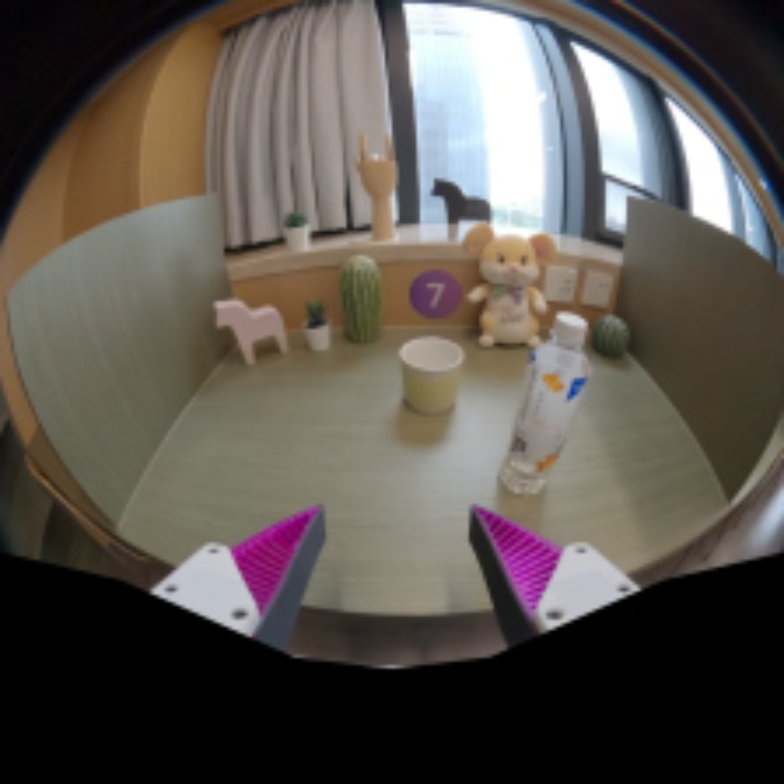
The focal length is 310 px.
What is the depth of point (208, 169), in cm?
67.7
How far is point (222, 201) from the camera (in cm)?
71.9
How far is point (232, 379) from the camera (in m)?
0.576
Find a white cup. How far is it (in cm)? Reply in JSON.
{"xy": [421, 390], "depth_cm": 43.5}
